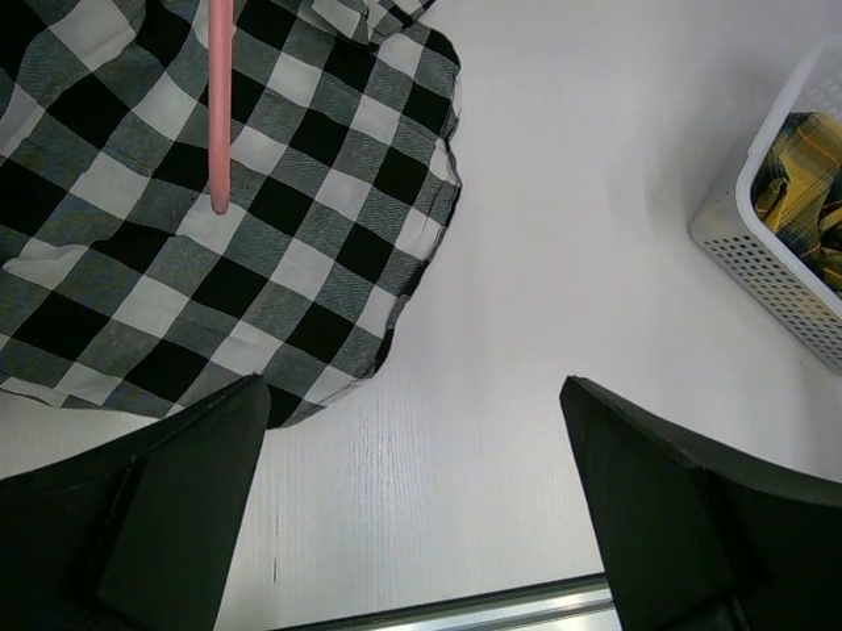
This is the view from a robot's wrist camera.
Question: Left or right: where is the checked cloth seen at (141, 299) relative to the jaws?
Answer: Left.

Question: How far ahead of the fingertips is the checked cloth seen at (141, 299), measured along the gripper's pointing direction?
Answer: 17.0 cm.

